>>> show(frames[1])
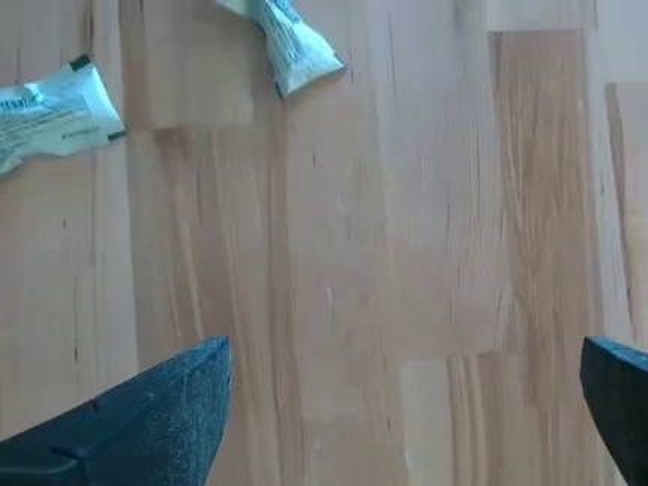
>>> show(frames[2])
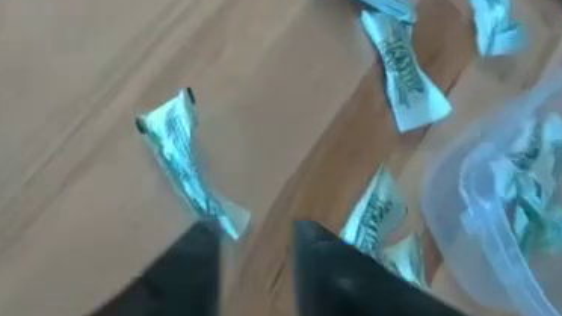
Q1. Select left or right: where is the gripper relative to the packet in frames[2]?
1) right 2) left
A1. 2

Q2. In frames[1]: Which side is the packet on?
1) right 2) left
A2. 2

